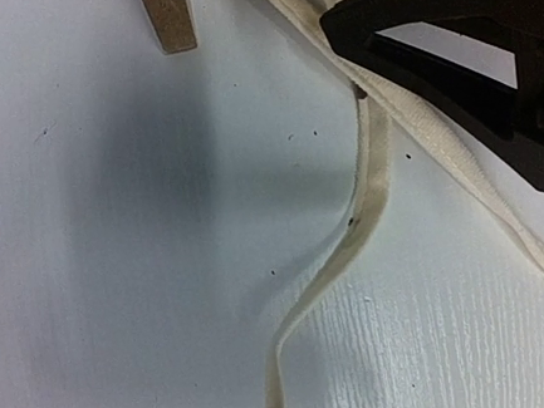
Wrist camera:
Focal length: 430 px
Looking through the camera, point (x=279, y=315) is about 142 millimetres away.
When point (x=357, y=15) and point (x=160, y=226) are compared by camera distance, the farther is point (x=160, y=226).
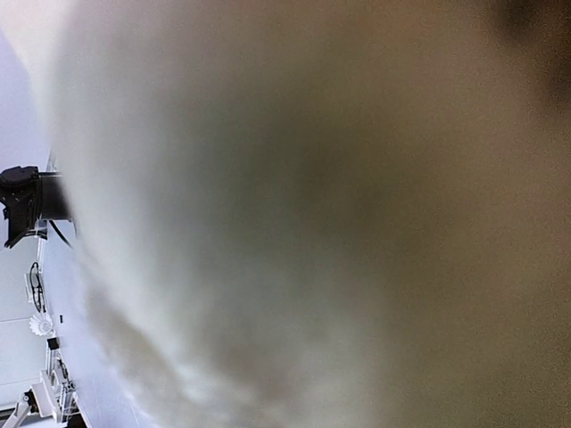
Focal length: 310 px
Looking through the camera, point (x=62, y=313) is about 513 millimetres away.
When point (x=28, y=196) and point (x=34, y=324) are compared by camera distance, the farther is point (x=34, y=324).
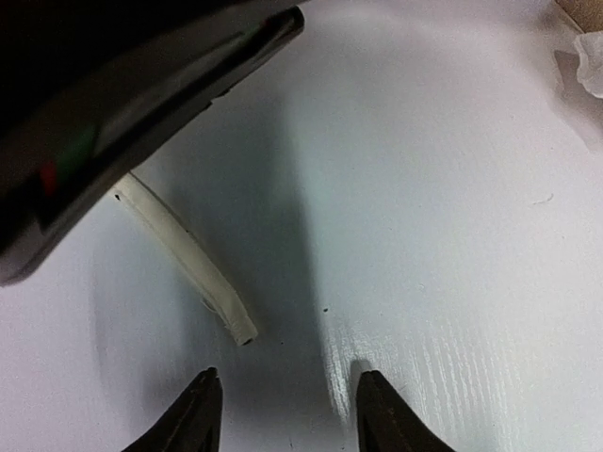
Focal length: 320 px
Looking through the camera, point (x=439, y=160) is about 126 millimetres away.
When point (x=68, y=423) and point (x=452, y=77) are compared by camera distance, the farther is point (x=452, y=77).
